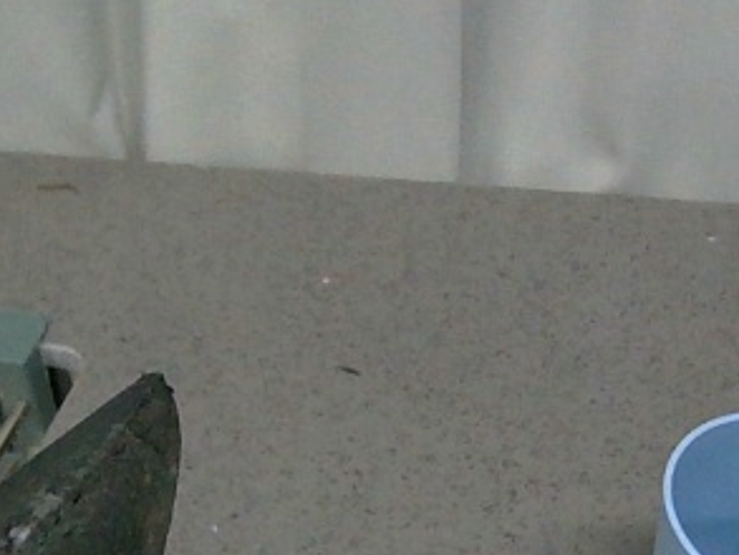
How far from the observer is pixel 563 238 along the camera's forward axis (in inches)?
23.49

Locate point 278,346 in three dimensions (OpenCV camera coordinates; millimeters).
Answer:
(-44, 34, 520)

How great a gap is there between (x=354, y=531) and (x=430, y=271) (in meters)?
0.184

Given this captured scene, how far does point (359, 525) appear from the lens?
0.429 metres

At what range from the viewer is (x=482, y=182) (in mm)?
646

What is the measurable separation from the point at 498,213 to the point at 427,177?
0.055 meters

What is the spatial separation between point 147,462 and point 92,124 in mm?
604

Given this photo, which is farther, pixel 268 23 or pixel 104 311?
pixel 268 23

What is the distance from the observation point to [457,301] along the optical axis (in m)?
0.548

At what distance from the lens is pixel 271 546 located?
0.422 m

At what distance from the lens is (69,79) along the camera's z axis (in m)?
0.649

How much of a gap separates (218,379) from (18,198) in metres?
0.211

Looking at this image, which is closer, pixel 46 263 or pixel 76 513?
pixel 76 513

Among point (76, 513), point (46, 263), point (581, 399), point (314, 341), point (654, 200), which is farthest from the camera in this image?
point (654, 200)

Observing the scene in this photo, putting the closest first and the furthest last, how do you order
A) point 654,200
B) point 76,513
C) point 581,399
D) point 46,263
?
point 76,513, point 581,399, point 46,263, point 654,200

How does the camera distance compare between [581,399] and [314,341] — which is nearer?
[581,399]

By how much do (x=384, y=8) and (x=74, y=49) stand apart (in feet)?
0.650

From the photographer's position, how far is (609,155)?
0.617 metres

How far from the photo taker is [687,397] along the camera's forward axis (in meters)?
0.486

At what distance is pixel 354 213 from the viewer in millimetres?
617

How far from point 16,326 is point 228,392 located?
102 mm

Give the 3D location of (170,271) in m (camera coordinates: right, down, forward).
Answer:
(-0.108, -0.004, 0.572)

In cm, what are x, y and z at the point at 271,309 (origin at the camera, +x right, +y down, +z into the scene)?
(-5.0, 1.6, 54.4)
